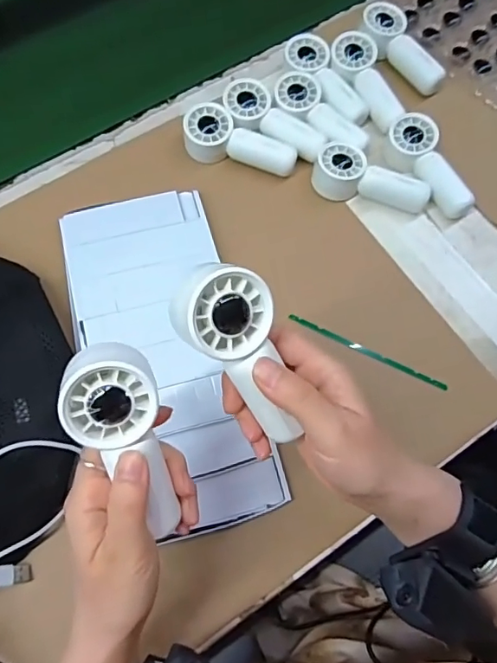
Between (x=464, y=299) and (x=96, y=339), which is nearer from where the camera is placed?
(x=96, y=339)

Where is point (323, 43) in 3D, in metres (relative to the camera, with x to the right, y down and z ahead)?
(0.078, -0.298, 0.521)

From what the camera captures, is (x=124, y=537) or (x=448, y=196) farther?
(x=448, y=196)

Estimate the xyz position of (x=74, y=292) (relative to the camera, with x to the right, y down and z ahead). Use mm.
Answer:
(-150, -33, 434)

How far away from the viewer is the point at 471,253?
478 mm

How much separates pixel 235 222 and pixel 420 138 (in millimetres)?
198

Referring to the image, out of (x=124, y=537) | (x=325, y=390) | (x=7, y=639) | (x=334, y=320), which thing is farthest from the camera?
(x=334, y=320)

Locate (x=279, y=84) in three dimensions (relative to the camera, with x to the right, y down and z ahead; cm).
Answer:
(3.1, -24.7, 50.3)

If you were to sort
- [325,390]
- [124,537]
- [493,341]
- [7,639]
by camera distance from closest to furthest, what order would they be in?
[124,537] → [325,390] → [7,639] → [493,341]

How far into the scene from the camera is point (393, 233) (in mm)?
485

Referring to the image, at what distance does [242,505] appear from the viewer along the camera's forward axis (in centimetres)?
39.1

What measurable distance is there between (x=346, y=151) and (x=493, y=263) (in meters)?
0.176

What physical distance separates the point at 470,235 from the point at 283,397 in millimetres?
328

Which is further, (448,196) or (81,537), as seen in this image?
(448,196)

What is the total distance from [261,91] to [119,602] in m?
0.451

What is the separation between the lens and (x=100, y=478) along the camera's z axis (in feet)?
0.880

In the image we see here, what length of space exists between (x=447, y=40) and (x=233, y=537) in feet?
1.805

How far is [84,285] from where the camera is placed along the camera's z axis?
1.435 feet

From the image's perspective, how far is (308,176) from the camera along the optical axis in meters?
0.497

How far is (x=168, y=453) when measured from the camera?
28.7 centimetres

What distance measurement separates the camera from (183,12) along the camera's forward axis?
620mm

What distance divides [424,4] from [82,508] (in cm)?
62.1

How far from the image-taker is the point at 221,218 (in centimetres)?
52.2
